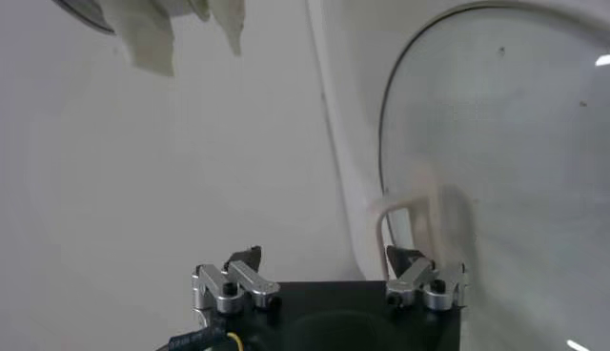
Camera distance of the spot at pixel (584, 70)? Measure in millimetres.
126 mm
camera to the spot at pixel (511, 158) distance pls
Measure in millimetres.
172 mm
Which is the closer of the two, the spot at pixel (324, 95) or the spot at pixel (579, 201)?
the spot at pixel (579, 201)
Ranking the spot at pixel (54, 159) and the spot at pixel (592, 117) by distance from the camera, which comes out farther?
the spot at pixel (54, 159)
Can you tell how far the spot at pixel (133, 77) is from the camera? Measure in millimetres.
495 mm
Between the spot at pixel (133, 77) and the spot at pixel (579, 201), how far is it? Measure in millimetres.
558 mm
